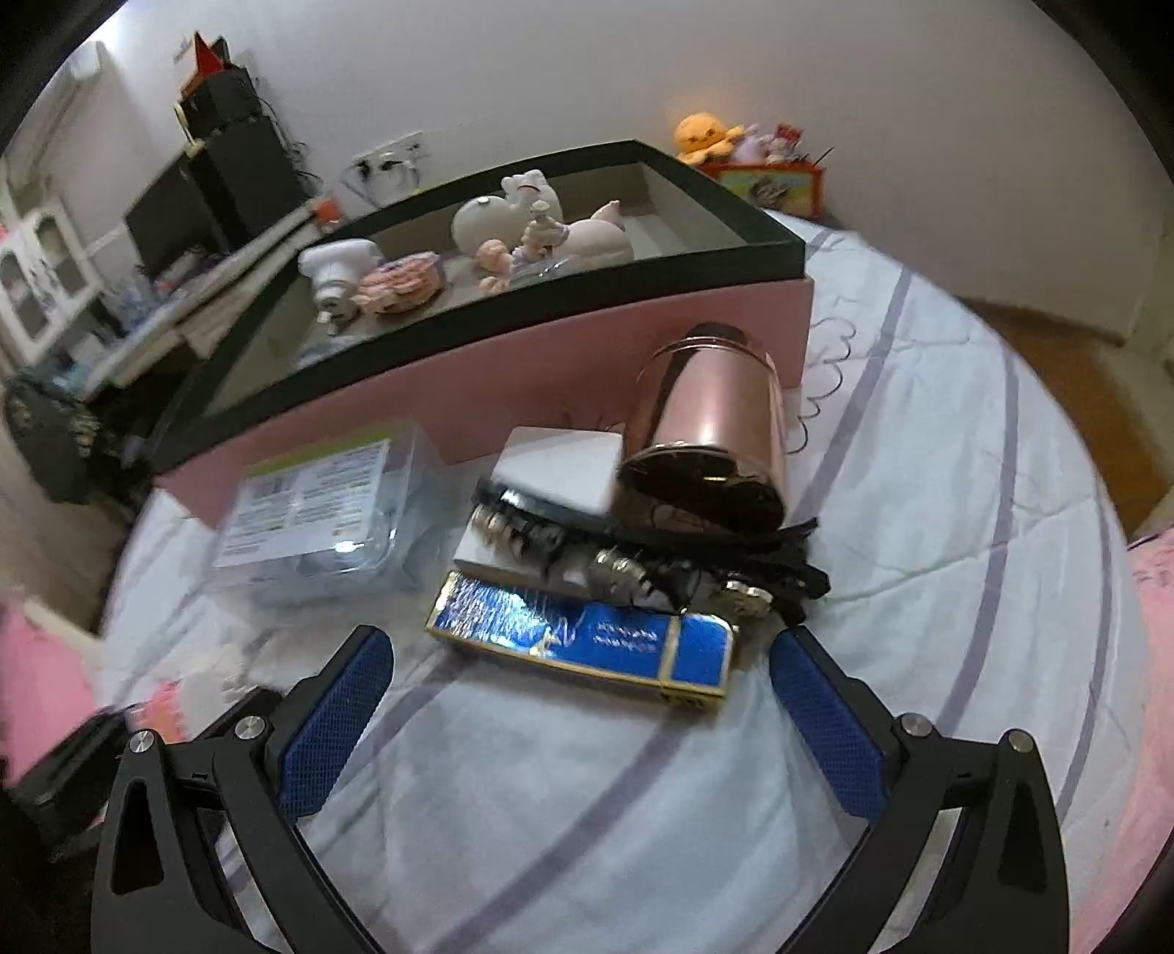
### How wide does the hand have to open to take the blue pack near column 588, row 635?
1.8 cm

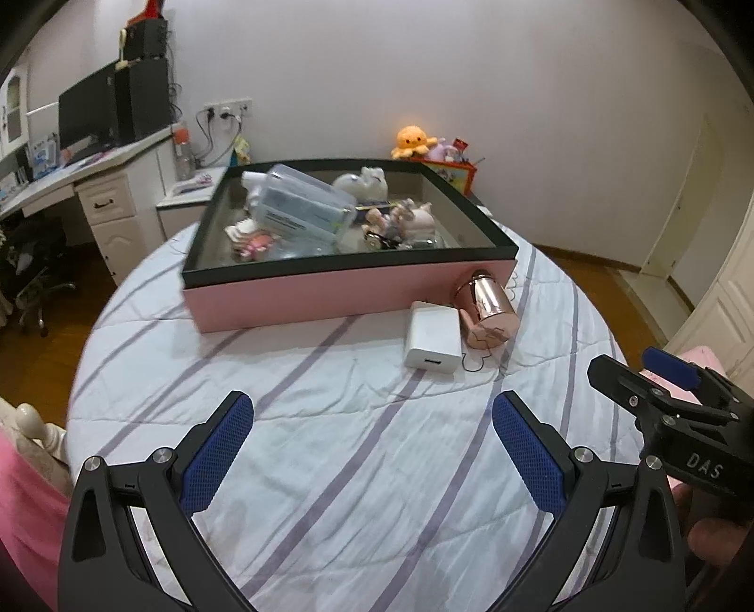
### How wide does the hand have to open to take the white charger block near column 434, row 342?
4.1 cm

